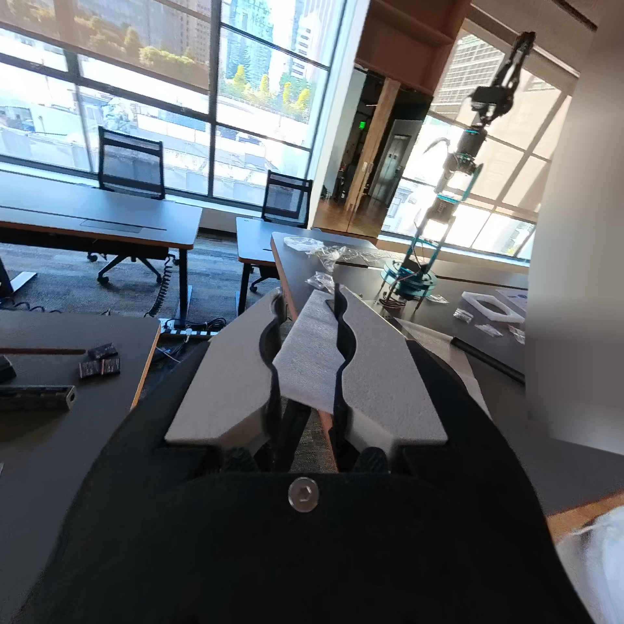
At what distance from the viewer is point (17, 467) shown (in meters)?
0.471

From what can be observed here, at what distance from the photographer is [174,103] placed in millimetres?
2767

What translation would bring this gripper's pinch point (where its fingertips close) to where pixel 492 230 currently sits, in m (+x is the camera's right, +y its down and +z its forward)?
(3.303, -1.471, 4.644)

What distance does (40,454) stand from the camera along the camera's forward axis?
496 millimetres

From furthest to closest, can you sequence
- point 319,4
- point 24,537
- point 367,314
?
point 319,4 → point 24,537 → point 367,314

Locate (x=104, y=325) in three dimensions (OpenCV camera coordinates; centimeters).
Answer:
(-63.2, 4.1, 79.6)

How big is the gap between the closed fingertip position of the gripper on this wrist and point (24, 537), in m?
0.627

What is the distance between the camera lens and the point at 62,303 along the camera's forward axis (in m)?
1.752

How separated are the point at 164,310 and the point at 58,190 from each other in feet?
3.093

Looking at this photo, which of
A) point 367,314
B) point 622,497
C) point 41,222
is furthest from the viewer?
point 41,222

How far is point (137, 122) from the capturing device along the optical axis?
278.4 centimetres

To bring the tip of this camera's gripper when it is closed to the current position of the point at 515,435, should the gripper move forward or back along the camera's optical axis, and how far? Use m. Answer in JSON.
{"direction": "forward", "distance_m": 0.204}

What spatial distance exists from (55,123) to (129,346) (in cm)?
344.7

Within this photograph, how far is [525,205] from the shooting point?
4611 mm

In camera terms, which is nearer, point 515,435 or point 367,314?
point 367,314

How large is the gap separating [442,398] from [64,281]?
265.0 centimetres

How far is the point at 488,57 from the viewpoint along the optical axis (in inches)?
122.41

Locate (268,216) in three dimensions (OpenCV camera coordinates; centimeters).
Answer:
(-41.2, -91.5, 250.3)

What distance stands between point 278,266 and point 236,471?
62.1cm

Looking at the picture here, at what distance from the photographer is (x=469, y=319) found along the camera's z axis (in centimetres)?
61.9

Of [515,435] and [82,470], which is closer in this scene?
[515,435]

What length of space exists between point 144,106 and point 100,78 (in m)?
0.375

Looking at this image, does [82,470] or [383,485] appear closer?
[383,485]

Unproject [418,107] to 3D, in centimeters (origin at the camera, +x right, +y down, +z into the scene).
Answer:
(113.1, -216.3, 277.3)

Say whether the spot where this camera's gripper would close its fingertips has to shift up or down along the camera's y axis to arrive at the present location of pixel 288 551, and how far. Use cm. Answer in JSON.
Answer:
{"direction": "down", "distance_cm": 5.4}

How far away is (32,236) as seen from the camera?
4.118ft

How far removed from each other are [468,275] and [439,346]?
0.595m
